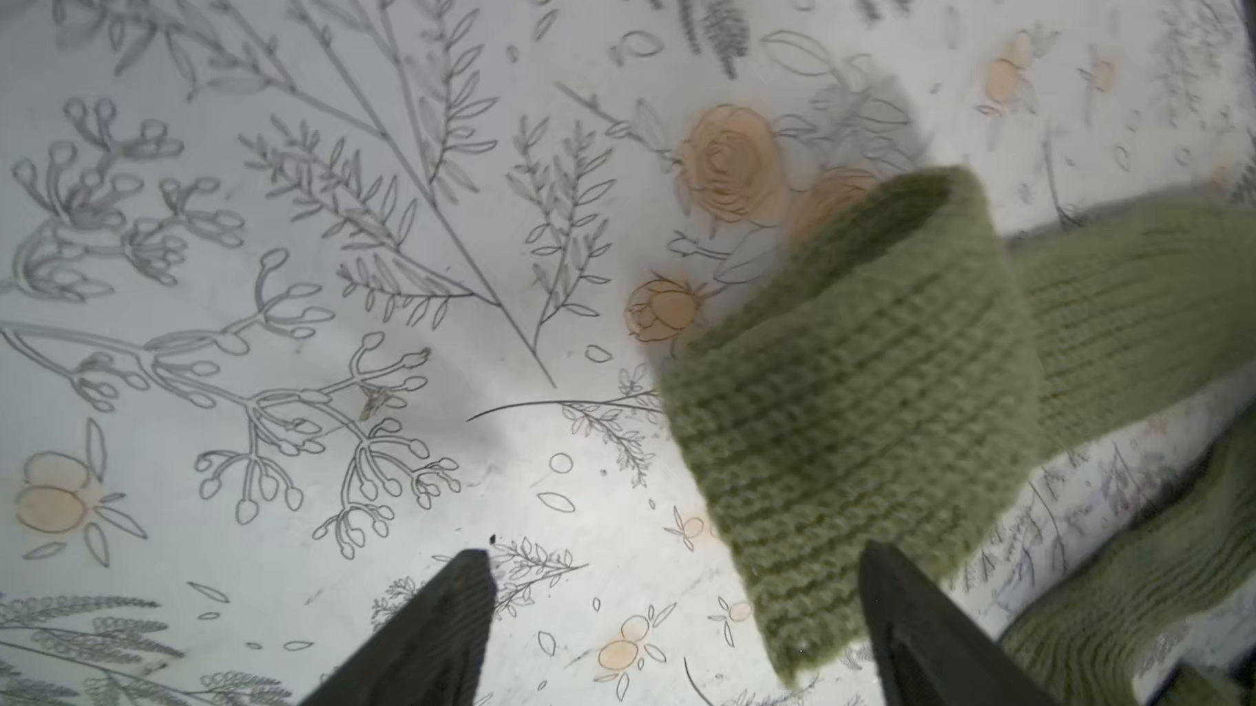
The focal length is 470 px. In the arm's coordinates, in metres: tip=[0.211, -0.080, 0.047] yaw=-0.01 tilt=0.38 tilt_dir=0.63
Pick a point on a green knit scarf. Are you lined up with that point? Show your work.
Green knit scarf: at (1173, 568)
Where the gripper would land: (626, 456)
Gap right in the picture ≈ 0.264 m
Gap up in the picture ≈ -0.100 m
Picture right, in the arm's axes = (cos(yaw), sin(yaw)) = (cos(-0.01), sin(-0.01)) = (1.000, -0.010)
Picture up, in the arm's axes = (-sin(yaw), cos(yaw)) = (0.010, 1.000)
Move = gap right * picture right + gap up * picture up = 0.264 * (1.000, -0.010) + (-0.100) * (0.010, 1.000) = (0.263, -0.103) m
Goal = tip + move = (0.211, -0.080) + (0.263, -0.103) = (0.474, -0.183) m
Distance to move = sqrt(0.263^2 + (-0.103)^2) = 0.282 m
Lined up (within 0.02 m)? 0.282 >= 0.02, so no
